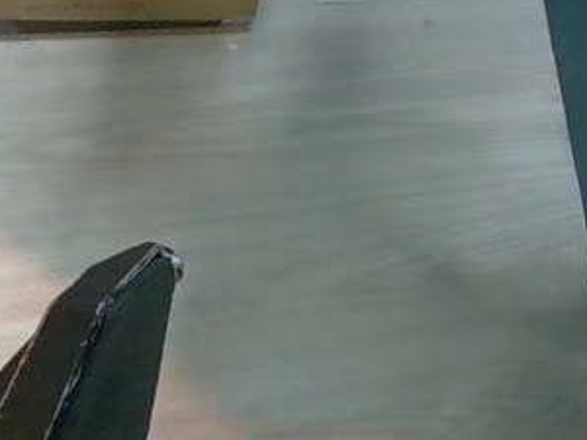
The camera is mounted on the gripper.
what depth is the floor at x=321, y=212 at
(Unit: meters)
0.712m.
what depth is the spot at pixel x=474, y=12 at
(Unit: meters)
0.766m.
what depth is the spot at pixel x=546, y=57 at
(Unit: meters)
0.765m.
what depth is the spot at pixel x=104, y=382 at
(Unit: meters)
0.084m.
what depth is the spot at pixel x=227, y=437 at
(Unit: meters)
0.666m.
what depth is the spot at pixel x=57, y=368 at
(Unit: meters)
0.080m.
